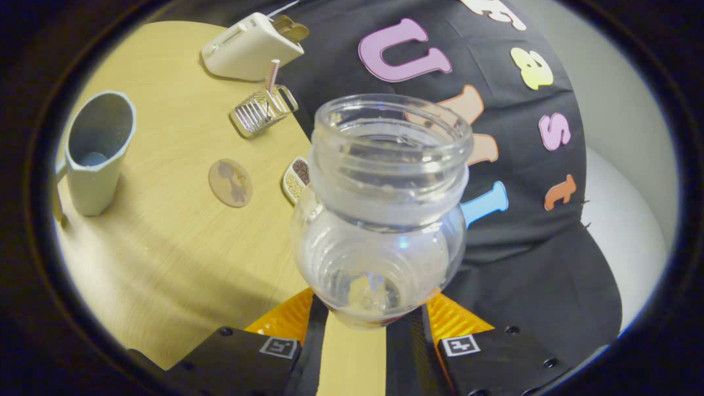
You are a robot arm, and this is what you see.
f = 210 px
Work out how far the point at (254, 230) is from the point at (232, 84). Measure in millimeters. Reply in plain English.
Taking depth into account, the point at (254, 230) and the point at (232, 84) are 391 mm apart.

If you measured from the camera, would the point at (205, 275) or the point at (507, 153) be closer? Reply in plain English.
In this photo, of the point at (205, 275) and the point at (507, 153), the one closer to the camera is the point at (205, 275).

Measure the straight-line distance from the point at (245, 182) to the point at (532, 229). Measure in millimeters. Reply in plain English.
The Euclidean distance from the point at (245, 182) to the point at (532, 229) measures 1140 mm.

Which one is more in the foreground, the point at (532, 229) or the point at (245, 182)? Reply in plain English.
Weighing the point at (532, 229) against the point at (245, 182) for camera distance, the nearer is the point at (245, 182).

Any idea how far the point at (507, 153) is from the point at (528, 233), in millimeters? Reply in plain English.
From the point at (507, 153) to the point at (528, 233) it is 473 mm.

